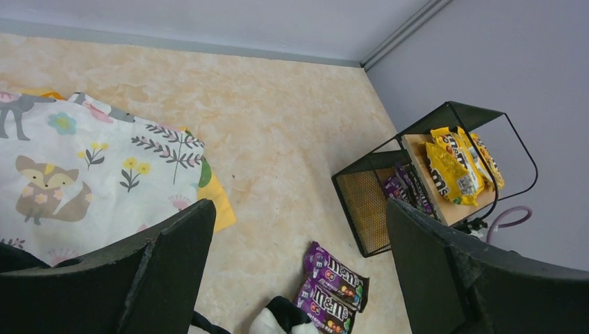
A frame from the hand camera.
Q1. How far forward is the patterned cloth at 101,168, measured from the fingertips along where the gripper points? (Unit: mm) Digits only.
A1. 120

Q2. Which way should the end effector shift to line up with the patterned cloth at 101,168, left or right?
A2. left

